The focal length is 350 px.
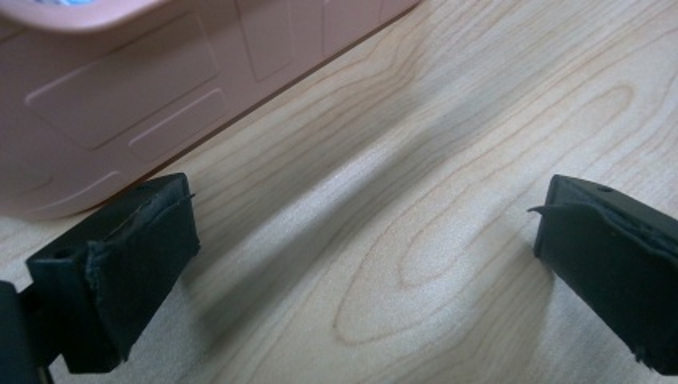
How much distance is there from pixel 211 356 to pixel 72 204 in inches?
2.07

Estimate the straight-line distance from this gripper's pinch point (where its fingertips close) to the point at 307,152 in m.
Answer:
0.025

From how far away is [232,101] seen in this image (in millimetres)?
107

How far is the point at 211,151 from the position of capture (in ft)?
0.370

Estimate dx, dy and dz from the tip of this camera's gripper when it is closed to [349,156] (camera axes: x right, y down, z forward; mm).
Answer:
(-7, -14, 0)

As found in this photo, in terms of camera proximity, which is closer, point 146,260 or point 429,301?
point 146,260

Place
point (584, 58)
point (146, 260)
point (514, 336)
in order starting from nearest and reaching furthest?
point (146, 260) < point (514, 336) < point (584, 58)

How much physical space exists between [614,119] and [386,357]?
0.109 metres

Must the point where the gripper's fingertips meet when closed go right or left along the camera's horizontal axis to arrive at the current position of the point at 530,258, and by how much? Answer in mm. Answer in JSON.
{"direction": "right", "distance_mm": 45}

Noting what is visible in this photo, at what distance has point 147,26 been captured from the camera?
0.230 ft

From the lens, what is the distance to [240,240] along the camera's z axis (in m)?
0.102

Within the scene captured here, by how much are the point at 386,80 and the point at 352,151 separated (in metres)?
0.031

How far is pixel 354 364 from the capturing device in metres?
0.090

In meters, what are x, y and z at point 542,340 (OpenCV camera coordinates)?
(0.054, 0.039, 0.091)

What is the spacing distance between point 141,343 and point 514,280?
103 mm

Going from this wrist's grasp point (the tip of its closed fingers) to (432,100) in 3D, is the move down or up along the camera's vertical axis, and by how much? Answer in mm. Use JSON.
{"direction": "up", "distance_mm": 34}

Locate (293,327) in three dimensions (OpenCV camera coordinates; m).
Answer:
(-0.012, 0.036, 0.093)

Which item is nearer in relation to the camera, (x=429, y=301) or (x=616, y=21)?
(x=429, y=301)

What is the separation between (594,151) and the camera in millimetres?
112

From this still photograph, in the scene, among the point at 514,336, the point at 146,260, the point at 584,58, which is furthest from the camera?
the point at 584,58

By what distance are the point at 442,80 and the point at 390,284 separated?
0.241 feet

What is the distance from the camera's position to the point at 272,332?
93mm

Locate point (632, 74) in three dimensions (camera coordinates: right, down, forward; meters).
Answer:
(0.105, -0.042, 0.123)

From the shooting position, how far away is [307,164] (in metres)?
0.111

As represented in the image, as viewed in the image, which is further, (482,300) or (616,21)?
(616,21)

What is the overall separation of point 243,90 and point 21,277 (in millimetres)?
82

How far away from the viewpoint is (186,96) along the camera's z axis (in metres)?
0.092
